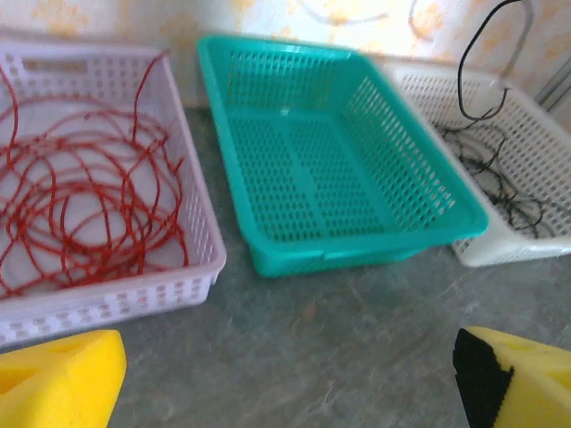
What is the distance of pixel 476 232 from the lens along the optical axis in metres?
0.358

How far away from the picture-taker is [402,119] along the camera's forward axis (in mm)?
478

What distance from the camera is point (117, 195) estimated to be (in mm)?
401

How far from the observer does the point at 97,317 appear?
0.980 feet

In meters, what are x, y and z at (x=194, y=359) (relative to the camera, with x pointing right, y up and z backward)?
(-0.080, -0.128, -0.318)

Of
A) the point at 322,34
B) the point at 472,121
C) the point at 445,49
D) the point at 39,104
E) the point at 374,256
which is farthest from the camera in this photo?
the point at 472,121

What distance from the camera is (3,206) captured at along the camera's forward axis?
358 mm

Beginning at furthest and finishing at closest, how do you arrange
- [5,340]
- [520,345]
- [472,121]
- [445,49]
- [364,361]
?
[472,121] > [445,49] > [364,361] > [5,340] > [520,345]

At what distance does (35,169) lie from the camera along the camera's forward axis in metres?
0.395

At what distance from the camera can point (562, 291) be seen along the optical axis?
0.486 metres

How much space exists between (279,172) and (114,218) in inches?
8.43

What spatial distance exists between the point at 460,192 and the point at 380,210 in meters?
0.115

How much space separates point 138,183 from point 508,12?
2.020 feet

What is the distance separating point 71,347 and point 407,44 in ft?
2.069

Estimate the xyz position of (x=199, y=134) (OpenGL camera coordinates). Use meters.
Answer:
(-0.119, 0.110, -0.505)

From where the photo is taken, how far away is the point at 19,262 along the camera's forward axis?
1.073 feet

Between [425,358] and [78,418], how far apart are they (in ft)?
1.204

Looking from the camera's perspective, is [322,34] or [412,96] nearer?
[322,34]

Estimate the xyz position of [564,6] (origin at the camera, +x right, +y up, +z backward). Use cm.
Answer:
(45.1, 33.6, -59.0)

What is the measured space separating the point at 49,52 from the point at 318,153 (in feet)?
1.183

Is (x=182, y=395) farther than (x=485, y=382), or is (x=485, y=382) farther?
(x=182, y=395)

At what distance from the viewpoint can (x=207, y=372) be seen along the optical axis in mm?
314

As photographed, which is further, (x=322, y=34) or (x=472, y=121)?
(x=472, y=121)
